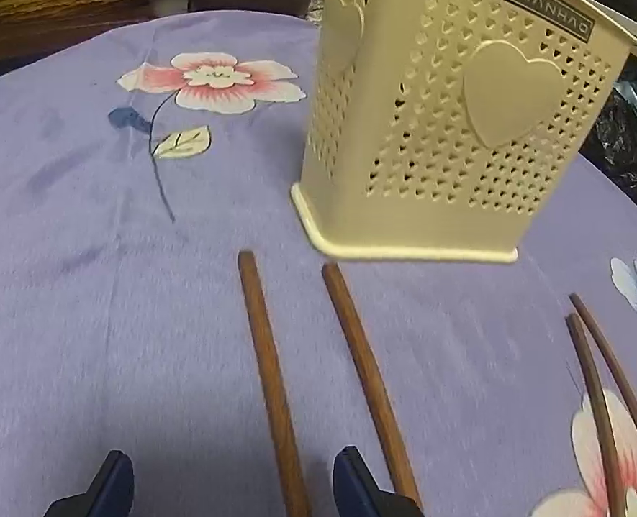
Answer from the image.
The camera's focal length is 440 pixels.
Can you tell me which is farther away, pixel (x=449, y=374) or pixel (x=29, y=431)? pixel (x=449, y=374)
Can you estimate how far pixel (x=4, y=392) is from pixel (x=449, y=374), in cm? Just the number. 17.0
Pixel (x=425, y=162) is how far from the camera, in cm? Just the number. 18.5
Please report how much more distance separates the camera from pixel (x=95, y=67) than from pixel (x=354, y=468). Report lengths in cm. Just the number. 24.9
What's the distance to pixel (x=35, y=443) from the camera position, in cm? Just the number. 10.8
